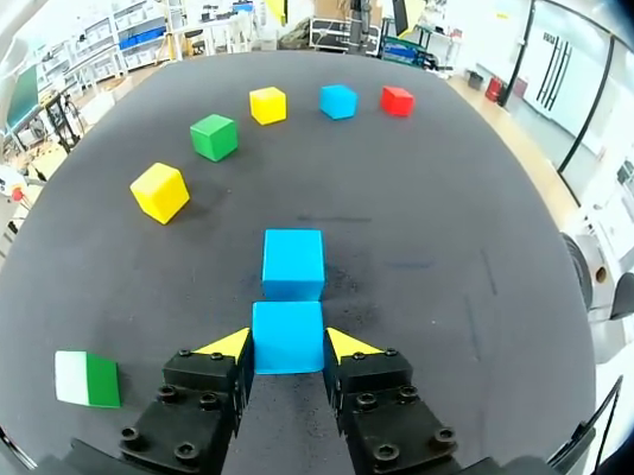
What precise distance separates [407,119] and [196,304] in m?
0.31

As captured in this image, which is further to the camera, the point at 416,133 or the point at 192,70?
the point at 192,70

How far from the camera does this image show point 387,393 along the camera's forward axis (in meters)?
0.06

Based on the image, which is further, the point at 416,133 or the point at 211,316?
the point at 416,133

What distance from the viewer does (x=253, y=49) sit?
2.95 m

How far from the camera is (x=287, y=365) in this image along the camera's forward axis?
0.09 meters

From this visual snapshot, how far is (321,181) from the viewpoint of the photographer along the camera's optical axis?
201mm

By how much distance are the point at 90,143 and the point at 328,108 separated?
33.3cm

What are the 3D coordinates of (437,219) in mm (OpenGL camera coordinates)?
(100, 15, -190)

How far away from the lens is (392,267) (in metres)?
0.16

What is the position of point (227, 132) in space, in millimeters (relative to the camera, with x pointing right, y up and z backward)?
(-77, 93, -197)

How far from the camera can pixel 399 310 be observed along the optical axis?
14.3 cm

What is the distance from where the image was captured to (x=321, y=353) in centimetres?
9.4

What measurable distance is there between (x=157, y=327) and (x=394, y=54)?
13.697 ft

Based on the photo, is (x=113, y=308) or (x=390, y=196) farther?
(x=390, y=196)

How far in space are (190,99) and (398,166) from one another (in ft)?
0.96

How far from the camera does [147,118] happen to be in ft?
0.84

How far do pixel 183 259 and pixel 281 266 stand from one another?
0.08 m

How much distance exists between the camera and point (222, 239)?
16.0cm

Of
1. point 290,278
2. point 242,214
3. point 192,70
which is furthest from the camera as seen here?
point 192,70

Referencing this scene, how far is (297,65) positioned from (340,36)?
3.28 m

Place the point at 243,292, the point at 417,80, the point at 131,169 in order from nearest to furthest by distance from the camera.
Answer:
the point at 243,292 < the point at 131,169 < the point at 417,80

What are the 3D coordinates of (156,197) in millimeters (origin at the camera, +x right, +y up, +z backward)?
(-108, 28, -144)
